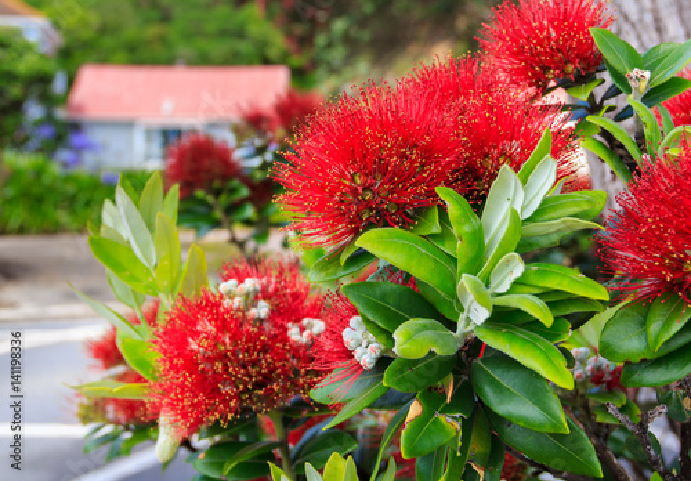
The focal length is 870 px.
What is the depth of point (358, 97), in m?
0.60
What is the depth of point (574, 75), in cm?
65.3
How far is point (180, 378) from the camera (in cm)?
64.0
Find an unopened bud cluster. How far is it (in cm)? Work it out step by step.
Position in the image: (361, 343)
Edge pixels: (350, 319), (373, 366)
Span in pixels = sqrt((373 - 350)**2 + (366 - 319)**2) = 52 px
Physical span ~ 3.4 cm
Depth = focal length * physical span / span in pixels = 870 * 3.4 / 52 = 56.9 cm
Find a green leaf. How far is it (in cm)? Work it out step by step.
Position in the image: (412, 257)
Edge pixels: (365, 232), (455, 281)
Span in pixels = sqrt((455 - 365)**2 + (281 - 232)**2) = 102 px
Physical span ~ 6.0 cm
Depth = focal length * physical span / span in pixels = 870 * 6.0 / 102 = 51.2 cm
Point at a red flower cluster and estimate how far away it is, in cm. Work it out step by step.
Position in the image: (366, 165)
Edge pixels: (288, 213), (451, 112)
Span in pixels = sqrt((451 - 288)**2 + (213 - 112)**2) = 192 px
Physical span ~ 12.1 cm
Depth = focal length * physical span / span in pixels = 870 * 12.1 / 192 = 54.8 cm
